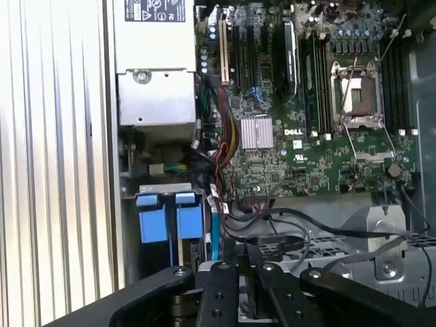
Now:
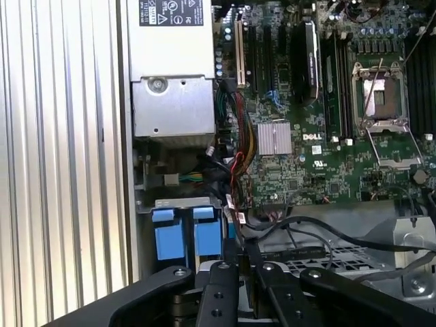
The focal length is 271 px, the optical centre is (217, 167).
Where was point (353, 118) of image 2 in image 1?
[332, 115]
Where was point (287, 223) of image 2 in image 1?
[269, 213]
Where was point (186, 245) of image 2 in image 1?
[169, 229]
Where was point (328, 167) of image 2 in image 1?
[308, 161]
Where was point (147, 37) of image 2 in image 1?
[132, 32]
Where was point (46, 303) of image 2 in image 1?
[33, 294]
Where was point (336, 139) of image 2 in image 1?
[316, 134]
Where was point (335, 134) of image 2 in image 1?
[314, 129]
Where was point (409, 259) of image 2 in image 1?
[380, 244]
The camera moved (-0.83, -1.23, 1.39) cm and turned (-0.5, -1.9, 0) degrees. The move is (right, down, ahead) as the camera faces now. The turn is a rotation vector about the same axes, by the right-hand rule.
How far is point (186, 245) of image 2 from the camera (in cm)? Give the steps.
In image 1: (169, 229)
Lens distortion: small
Corrected for the turn = (169, 229) rotated by (0.5, 1.9, 0) degrees = (178, 226)
Parallax in y = 226 − 245 = -19 px
Pixels from centre = 226 − 167 = 59 px
Depth = (focal length × move down − pixels from centre × move ahead) / parallax = (271 × (-1.23) − 59 × 1.39) / (-19) = (-333.33 − 82.01) / (-19) = -415.34 / (-19) = 21.9 cm
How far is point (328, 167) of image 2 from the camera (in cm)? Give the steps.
In image 1: (308, 161)
Lens distortion: small
Corrected for the turn = (308, 161) rotated by (0.5, 1.9, 0) degrees = (318, 159)
Parallax in x = 318 − 328 = -10 px
Pixels from centre = 318 − 217 = 101 px
Depth = (focal length × move right − pixels from centre × move ahead) / parallax = (271 × (-0.83) − 101 × 1.39) / (-10) = (-224.93 − 140.39) / (-10) = -365.32 / (-10) = 36.5 cm
